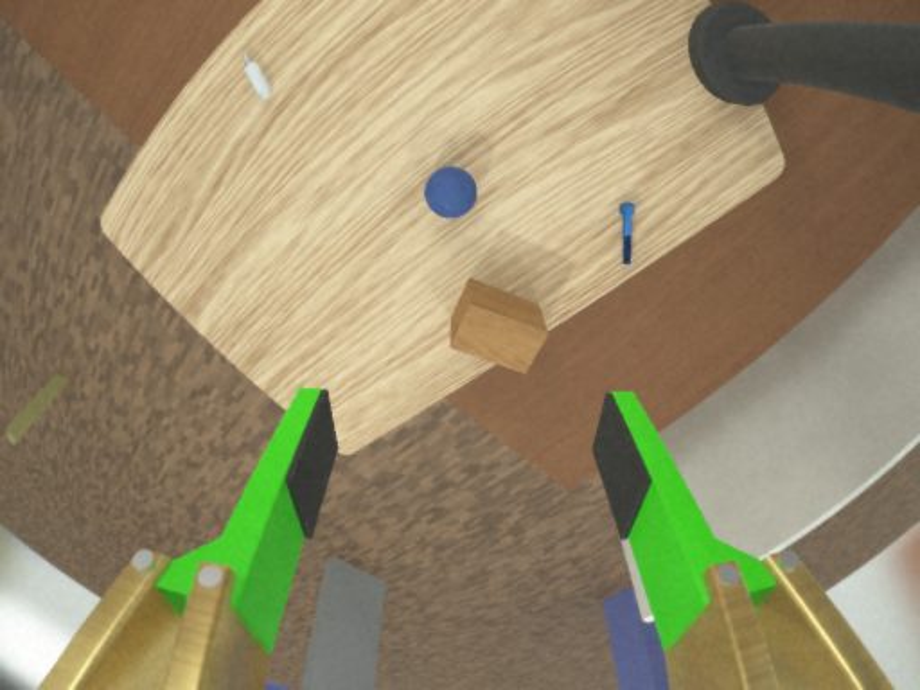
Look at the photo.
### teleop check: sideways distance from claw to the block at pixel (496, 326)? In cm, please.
Something like 2.8 centimetres right.

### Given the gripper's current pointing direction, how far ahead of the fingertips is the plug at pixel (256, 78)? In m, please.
0.246 metres ahead.

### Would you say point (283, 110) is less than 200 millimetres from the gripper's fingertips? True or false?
false

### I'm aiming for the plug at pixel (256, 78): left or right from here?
Left, that's it.

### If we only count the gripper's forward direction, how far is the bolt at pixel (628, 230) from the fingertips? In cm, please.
Looks like 25.3 centimetres.

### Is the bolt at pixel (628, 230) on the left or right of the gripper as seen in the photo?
Right, I think.

